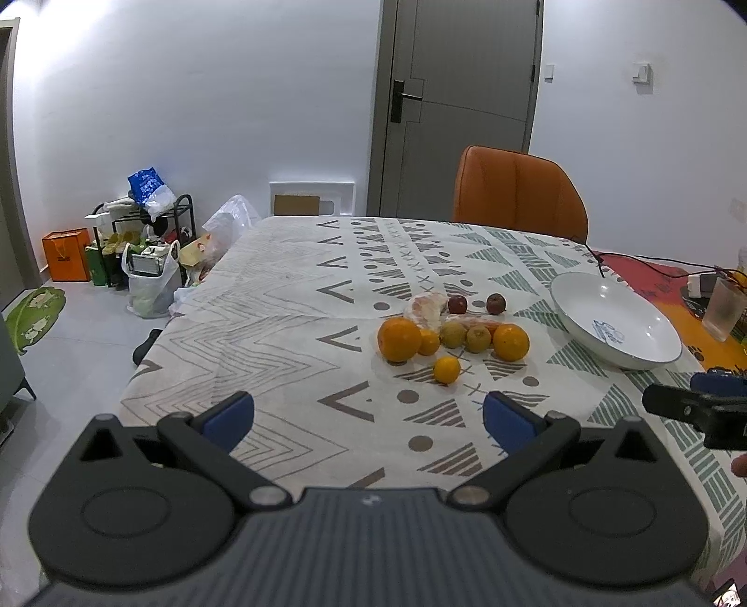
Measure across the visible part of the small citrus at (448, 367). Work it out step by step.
Physical span ~ 2.7 cm
Edge pixels: (438, 383), (455, 357)
Span in pixels = sqrt((455 - 438)**2 + (383 - 357)**2) = 31 px
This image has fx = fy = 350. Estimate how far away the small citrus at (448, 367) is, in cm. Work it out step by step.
Distance = focal length * physical span / span in pixels = 350 * 2.7 / 31 = 30.5 cm
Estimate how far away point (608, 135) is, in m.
1.038
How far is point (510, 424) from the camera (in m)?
0.109
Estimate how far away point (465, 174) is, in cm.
84.1
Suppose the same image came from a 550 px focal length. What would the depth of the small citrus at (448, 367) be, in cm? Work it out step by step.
Distance = focal length * physical span / span in pixels = 550 * 2.7 / 31 = 47.9 cm
